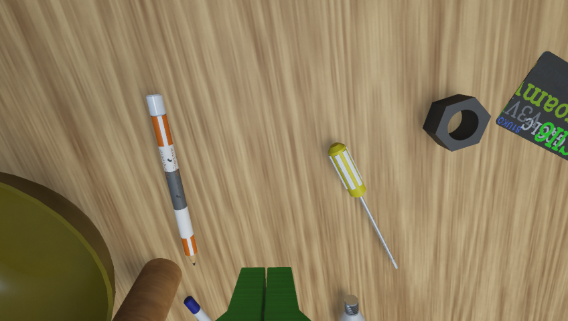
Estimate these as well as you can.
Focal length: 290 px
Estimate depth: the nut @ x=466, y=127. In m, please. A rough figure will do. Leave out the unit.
0.20

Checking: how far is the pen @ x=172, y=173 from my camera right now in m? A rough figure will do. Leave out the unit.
0.19

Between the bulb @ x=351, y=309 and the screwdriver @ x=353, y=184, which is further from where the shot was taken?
bulb

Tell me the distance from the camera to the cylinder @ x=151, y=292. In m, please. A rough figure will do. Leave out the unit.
0.20

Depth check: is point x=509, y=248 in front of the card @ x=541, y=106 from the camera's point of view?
no

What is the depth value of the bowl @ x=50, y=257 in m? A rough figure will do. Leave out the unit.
0.22

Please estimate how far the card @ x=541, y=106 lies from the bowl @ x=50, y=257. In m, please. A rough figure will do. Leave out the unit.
0.38

